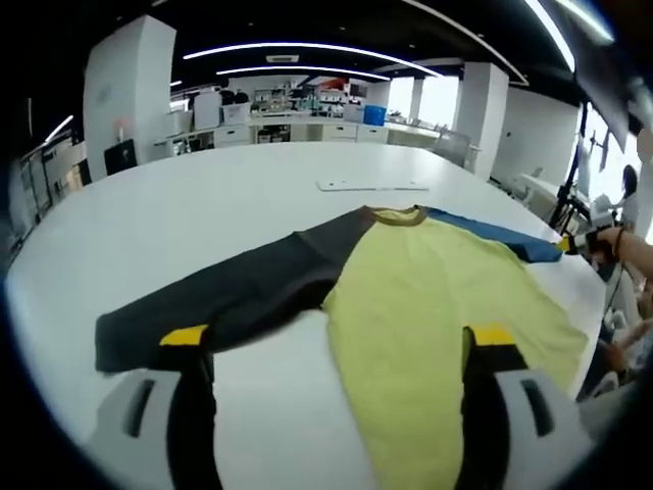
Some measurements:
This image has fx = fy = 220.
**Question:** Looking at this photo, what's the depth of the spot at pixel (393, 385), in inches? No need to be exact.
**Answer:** 6 inches

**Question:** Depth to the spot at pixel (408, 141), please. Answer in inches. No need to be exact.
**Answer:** 108 inches

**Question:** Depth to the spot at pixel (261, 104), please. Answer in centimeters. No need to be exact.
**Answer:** 457 centimeters

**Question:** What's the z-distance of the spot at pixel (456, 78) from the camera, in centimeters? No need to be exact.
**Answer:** 363 centimeters

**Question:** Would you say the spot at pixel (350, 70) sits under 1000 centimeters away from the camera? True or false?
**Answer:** true

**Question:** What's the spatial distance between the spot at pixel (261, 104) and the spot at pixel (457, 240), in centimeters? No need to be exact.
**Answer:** 592 centimeters

